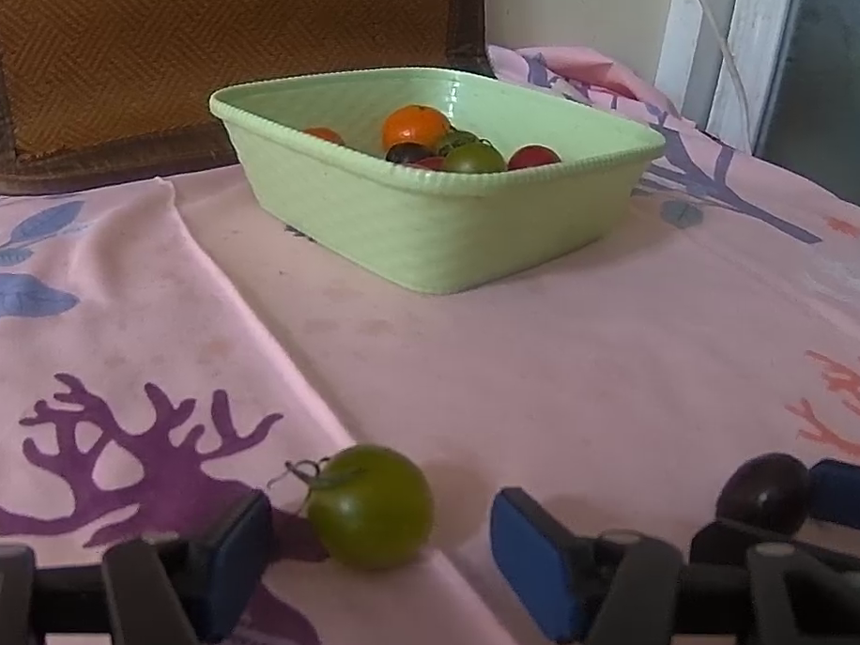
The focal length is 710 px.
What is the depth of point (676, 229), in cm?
33.7
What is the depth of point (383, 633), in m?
0.14
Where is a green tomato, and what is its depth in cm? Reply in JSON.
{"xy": [368, 503], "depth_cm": 13.9}
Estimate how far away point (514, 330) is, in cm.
24.1
